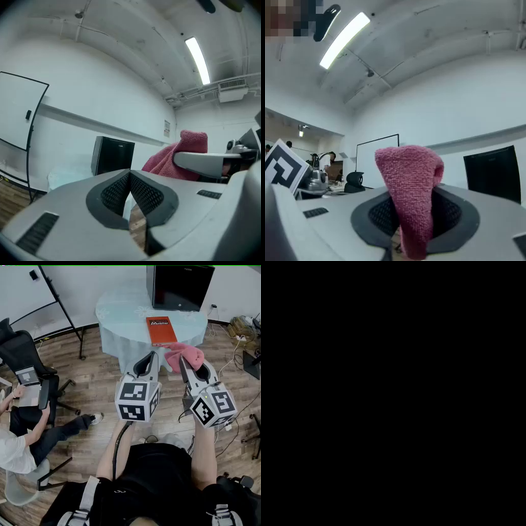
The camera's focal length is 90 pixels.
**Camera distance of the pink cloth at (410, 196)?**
Roughly 0.07 m from the viewpoint.

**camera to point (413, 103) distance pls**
It's 1.61 m away.

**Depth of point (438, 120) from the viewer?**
Roughly 1.23 m from the viewpoint.

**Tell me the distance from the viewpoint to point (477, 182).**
Roughly 0.45 m.

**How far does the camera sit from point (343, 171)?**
It's roughly 2.58 m from the lens.

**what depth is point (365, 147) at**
About 1.88 m from the camera.

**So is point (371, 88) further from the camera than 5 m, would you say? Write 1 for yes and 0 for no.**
0

